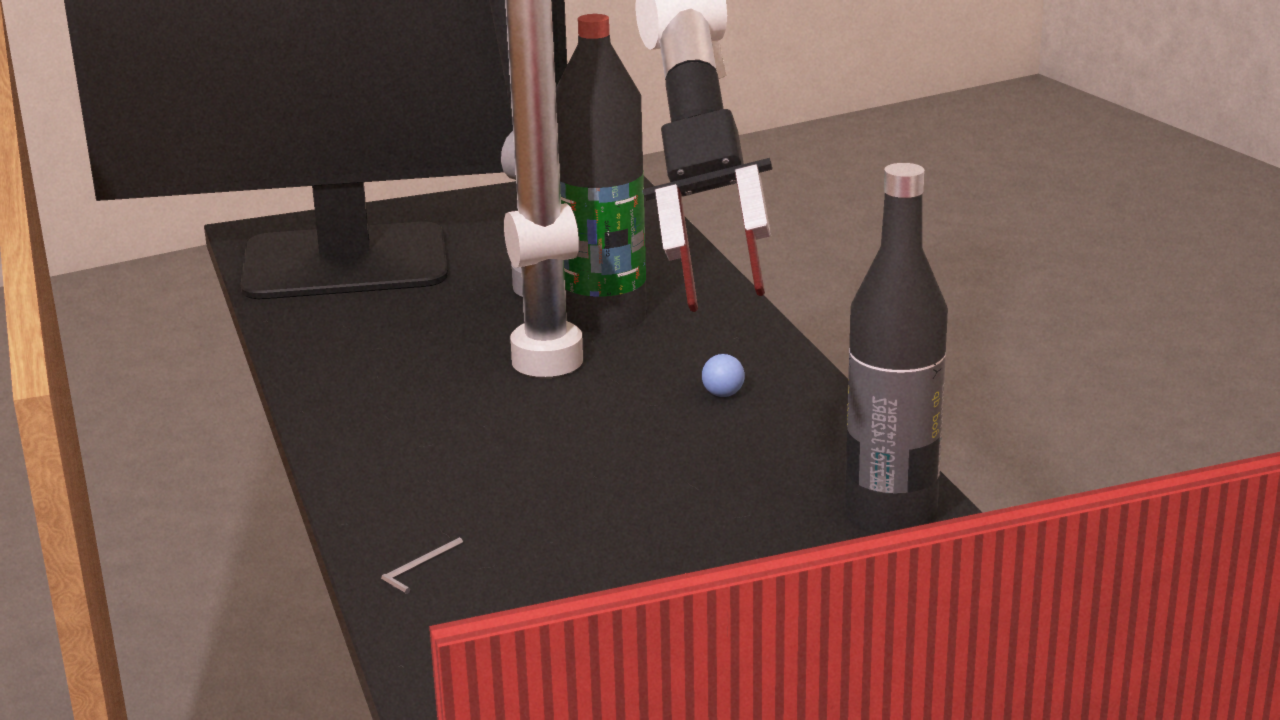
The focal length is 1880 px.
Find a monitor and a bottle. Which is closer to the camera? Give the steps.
Monitor: pixel (297, 118), depth ≈ 198.8 cm
Bottle: pixel (896, 372), depth ≈ 146.1 cm
Depths: 146.1 < 198.8
Closer to the camera: bottle
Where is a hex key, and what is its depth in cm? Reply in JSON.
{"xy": [416, 563], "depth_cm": 149.8}
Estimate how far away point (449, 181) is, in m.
4.89
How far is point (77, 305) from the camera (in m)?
4.32
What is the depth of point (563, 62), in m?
2.00
